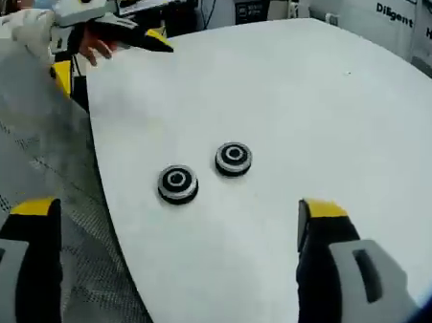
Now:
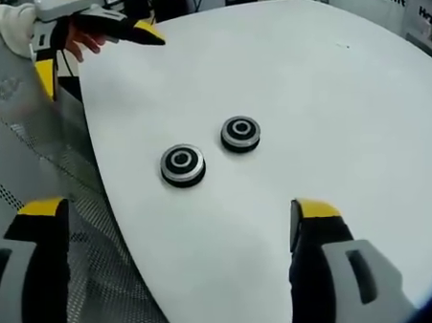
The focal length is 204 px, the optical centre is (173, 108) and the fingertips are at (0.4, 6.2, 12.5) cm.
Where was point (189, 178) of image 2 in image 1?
[182, 197]
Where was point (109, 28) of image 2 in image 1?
[122, 35]
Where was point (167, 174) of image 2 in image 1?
[163, 191]
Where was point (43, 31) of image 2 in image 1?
[60, 35]
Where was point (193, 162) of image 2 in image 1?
[187, 183]
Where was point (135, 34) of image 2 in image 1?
[146, 42]
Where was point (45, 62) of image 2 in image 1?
[63, 63]
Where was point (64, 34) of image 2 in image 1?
[80, 39]
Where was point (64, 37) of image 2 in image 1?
[79, 42]
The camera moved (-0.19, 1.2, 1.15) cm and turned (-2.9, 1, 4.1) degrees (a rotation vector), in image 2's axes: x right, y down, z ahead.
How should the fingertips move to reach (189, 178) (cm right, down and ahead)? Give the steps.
Match in image 1: (182, 197)
Lens distortion: small
Without the rotation = (182, 197) rotated by (2.9, -1, -4.1) degrees = (184, 184)
Disparity in y = 184 - 178 = 6 px, too small to triangulate
Depth: about 17.8 cm
Right of the camera: about 1.4 cm
Down from the camera: about 6.5 cm
Offset = (right, down, depth) - fingertips = (1.4, 6.5, 17.8) - (0.4, 6.2, 12.5) = (1.0, 0.3, 5.3) cm
Between the fingers? no
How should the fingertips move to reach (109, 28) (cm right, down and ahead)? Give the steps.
Match in image 1: (122, 35)
Lens distortion: too large to triangulate
Depth: about 25.4 cm
Right of the camera: about -8.7 cm
Down from the camera: about -11.0 cm
Offset = (right, down, depth) - fingertips = (-8.7, -11.0, 25.4) - (0.4, 6.2, 12.5) = (-9.1, -17.2, 12.9) cm
Between the fingers? no
